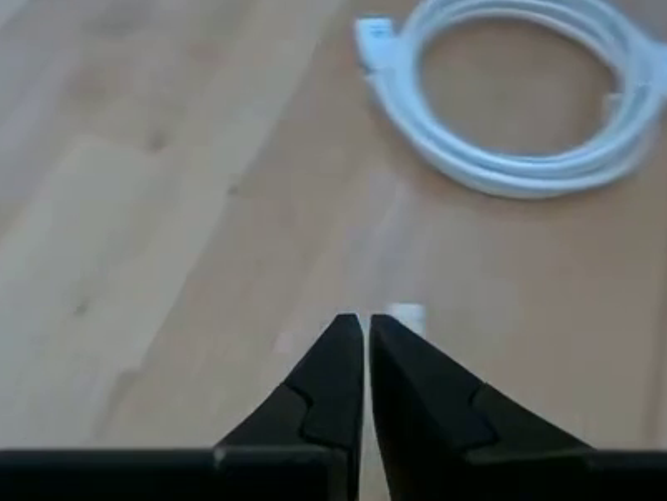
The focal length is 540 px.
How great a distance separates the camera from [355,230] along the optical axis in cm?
24.4

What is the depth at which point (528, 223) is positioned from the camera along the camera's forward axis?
244mm

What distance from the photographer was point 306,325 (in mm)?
224

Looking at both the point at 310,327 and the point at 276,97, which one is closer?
the point at 310,327

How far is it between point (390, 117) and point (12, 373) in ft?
0.655

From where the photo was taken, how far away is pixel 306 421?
64 millimetres

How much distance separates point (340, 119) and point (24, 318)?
17.4 cm

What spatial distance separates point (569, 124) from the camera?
268mm

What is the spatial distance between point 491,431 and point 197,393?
0.170 metres

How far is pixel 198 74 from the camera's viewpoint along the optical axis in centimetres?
29.0

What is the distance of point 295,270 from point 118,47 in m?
0.178

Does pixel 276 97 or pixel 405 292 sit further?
pixel 276 97

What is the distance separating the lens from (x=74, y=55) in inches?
11.80

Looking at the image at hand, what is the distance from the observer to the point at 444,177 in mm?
256

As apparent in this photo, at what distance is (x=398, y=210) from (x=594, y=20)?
0.482 feet

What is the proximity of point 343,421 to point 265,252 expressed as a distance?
0.179 metres

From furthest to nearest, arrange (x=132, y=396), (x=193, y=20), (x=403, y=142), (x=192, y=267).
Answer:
(x=193, y=20)
(x=403, y=142)
(x=192, y=267)
(x=132, y=396)

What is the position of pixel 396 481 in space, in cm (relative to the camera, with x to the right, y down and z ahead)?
(1.0, 3.7, 8.7)

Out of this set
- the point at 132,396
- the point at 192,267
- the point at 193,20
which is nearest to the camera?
the point at 132,396

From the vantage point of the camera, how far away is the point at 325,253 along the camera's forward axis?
0.239 metres

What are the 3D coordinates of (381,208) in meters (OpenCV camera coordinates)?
(0.022, -0.019, 0.249)

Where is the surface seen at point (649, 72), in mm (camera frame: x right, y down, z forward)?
(149, -84, 257)

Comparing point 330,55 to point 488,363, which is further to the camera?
point 330,55
